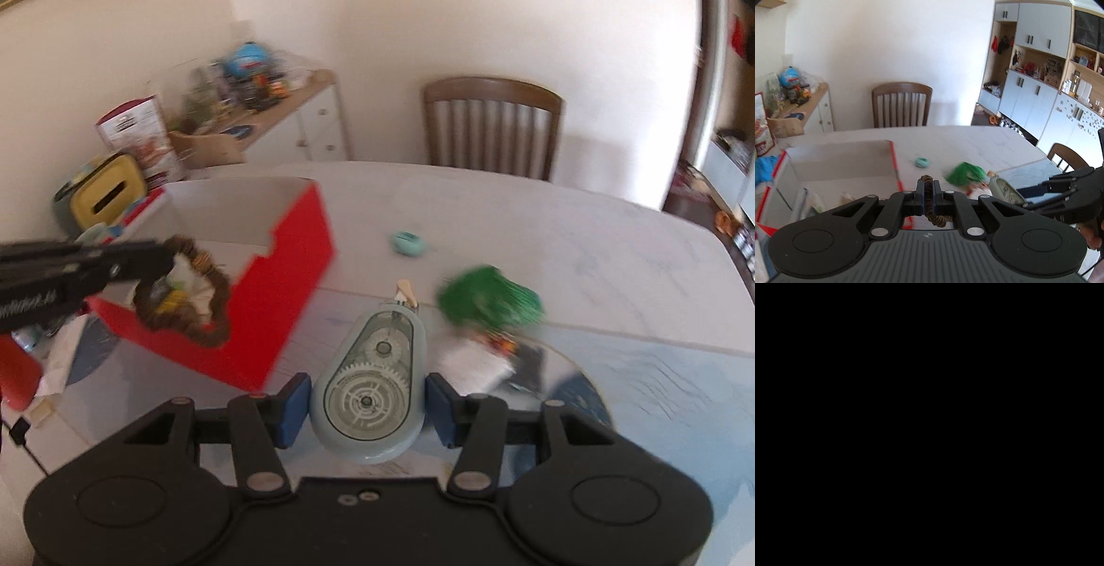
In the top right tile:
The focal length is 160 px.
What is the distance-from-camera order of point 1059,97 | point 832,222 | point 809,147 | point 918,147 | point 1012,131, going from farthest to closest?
point 1059,97 > point 1012,131 > point 918,147 > point 809,147 > point 832,222

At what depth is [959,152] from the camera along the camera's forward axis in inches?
22.03

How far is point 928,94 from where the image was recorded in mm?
1194

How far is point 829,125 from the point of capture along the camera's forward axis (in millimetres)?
1003

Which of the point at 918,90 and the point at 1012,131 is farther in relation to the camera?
the point at 918,90

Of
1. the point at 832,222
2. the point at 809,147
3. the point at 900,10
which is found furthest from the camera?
the point at 900,10

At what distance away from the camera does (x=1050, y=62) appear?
5.780ft

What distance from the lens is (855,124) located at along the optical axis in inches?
48.54

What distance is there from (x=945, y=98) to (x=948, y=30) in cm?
60.7

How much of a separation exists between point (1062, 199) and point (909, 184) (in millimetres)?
348

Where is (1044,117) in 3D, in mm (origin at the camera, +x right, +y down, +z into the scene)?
(1637, -385, 1853)

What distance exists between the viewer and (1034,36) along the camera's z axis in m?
1.626

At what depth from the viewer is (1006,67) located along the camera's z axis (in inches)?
103.32

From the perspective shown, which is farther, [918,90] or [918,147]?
[918,90]

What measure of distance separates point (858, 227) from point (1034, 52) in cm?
310.3

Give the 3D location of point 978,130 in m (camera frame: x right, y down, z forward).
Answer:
(0.229, -0.066, 0.709)

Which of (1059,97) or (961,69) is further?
(1059,97)

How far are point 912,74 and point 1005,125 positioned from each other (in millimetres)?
2002

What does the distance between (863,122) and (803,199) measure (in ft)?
3.552

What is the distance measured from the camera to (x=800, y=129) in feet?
1.693

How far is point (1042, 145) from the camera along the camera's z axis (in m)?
1.948

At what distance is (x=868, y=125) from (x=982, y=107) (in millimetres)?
2480

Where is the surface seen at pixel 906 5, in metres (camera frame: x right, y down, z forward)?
(-0.149, -0.982, 0.829)
